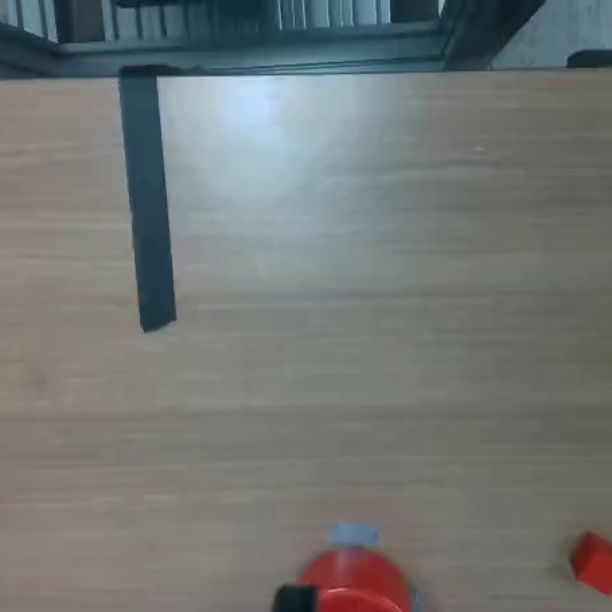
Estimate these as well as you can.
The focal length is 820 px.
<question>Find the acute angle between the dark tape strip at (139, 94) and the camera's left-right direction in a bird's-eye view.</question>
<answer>87 degrees.</answer>
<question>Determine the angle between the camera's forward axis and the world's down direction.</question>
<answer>11 degrees.</answer>
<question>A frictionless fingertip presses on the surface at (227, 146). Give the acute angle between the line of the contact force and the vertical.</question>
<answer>0 degrees.</answer>
